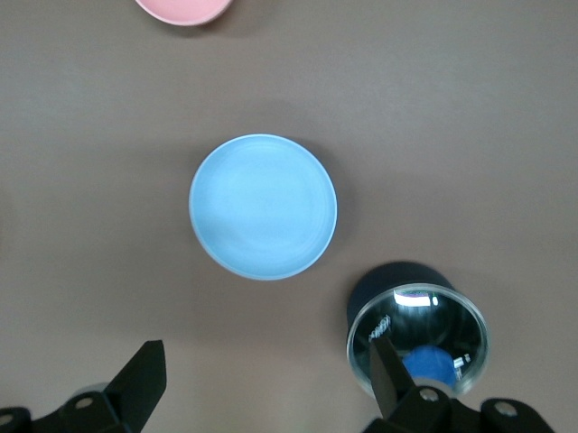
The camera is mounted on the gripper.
1. How much should the claw move across and up or down to aim at the pink plate @ <187, 13>?
left 0.112 meters and up 0.275 meters
2. If I want the jaws centered on the blue plate @ <264, 202> vertically in the wrist view, how far up or down do I go?
up 0.044 meters
3. Align with the blue plate @ <264, 202>: left or right?
left
4. Distance from the jaw tips to the blue plate @ <264, 202> along the approach axis?
0.325 meters
